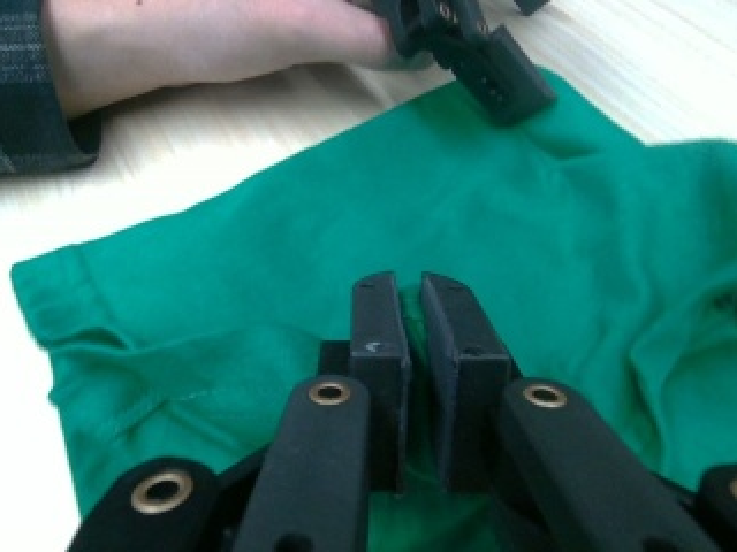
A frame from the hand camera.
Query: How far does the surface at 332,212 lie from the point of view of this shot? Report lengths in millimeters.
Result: 187mm
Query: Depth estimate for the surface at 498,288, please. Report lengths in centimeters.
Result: 17.1cm
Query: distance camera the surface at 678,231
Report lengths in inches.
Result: 6.5in
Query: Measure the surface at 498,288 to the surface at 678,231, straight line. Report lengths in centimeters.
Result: 6.1cm
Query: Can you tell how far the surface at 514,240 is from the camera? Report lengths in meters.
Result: 0.180m
